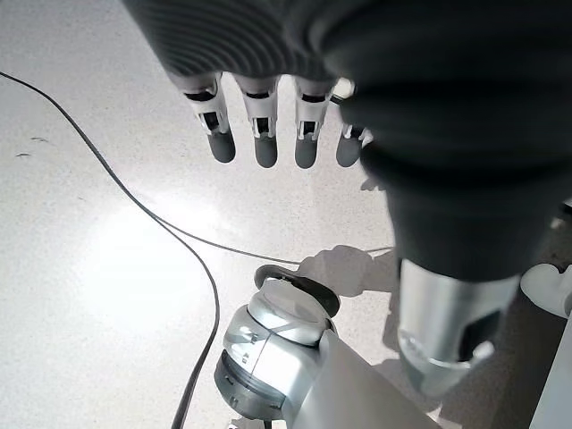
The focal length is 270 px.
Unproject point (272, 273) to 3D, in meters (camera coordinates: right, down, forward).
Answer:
(-0.021, 0.079, 0.613)

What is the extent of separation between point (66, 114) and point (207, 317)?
0.558m

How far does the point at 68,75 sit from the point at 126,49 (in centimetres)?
14.4

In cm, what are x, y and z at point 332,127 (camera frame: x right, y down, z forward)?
(12.0, -26.2, 64.5)

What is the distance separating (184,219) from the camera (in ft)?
2.001

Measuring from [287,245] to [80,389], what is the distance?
21.08 inches

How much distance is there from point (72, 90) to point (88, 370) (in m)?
0.618

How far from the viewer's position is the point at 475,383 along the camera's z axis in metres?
0.619

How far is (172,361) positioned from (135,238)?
0.280 m

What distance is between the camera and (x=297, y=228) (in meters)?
0.624

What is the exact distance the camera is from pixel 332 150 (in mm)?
643

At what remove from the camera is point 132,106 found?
618 mm

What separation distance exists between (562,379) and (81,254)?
98.3 cm

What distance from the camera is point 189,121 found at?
2.017 feet

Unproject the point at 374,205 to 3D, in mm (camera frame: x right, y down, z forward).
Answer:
(217, -78, 639)

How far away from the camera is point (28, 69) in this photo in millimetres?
626

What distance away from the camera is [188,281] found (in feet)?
1.984

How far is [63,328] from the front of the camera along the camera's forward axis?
0.595 meters
